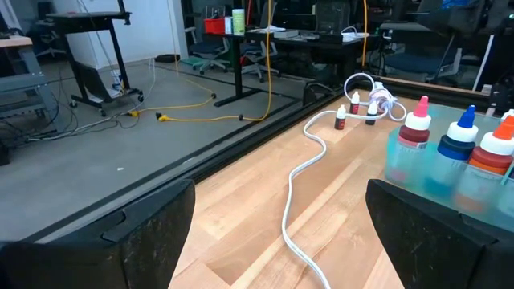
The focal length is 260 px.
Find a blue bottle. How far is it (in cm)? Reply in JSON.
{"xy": [455, 147], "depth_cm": 29.7}
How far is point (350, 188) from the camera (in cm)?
35.7
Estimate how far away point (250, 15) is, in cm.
308.5
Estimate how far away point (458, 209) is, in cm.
31.9
